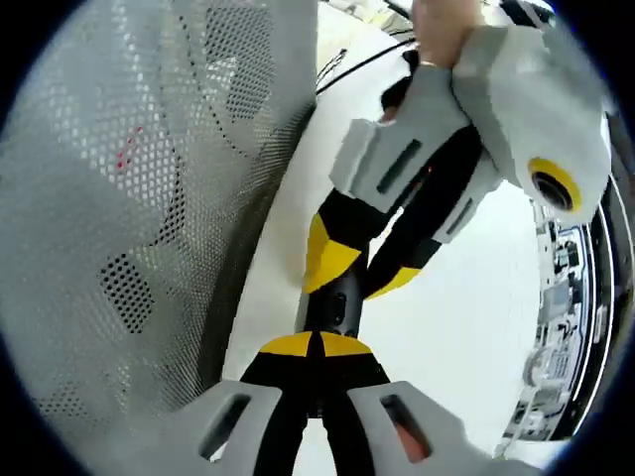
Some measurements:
From the camera's viewpoint, the farther of pixel [405, 72] and pixel [237, 318] is pixel [405, 72].
From the look of it, pixel [452, 378] is 18.4 centimetres from the camera.
Measured in 3D, the distance from pixel [309, 264] to pixel [472, 357] is 29.9 centimetres.
Taking pixel [296, 354] as the reference, pixel [309, 264] is farther away by 3.2 centimetres.
The range from the camera to pixel [472, 357] is 20.6 centimetres.
The 3D distance between pixel [440, 258] and pixel [452, 378] comes to 16.6 centimetres.
From the viewpoint of this photo, pixel [440, 258] is 20.3 centimetres away.
